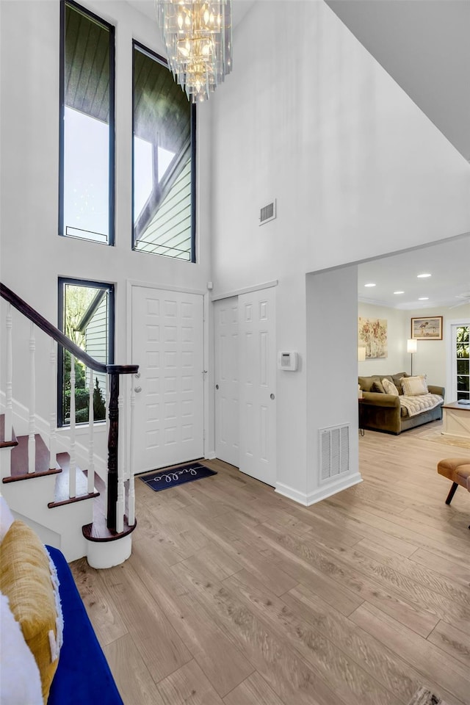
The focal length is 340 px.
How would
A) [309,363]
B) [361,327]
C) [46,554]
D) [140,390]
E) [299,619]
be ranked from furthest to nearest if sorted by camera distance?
[361,327], [140,390], [309,363], [299,619], [46,554]

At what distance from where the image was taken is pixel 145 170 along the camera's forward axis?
4.06 metres

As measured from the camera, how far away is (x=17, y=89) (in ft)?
10.3

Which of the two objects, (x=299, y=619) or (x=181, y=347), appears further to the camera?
(x=181, y=347)

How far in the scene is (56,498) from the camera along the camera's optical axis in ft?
7.07

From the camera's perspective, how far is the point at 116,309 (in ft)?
12.0

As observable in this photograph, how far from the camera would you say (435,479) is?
370 cm

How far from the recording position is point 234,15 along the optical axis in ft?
13.2

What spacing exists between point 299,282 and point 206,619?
8.62ft

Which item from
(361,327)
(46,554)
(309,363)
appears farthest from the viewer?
(361,327)

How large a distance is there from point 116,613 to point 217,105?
5.37 m

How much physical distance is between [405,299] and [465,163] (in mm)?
6283

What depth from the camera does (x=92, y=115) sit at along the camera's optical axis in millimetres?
3654

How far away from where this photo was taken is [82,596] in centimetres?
191

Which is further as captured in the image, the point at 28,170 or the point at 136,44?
the point at 136,44

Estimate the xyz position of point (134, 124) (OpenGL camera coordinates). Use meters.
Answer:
(-1.19, 2.69, -3.95)

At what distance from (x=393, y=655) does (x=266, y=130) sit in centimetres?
430

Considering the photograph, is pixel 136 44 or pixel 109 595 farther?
pixel 136 44

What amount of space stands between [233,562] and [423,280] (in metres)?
5.63

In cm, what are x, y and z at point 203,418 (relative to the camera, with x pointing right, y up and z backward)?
(-42, -86, -436)

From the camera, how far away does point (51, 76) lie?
130 inches

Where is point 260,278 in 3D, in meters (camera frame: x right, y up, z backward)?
(0.28, 0.81, -3.67)

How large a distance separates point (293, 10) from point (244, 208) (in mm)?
1862
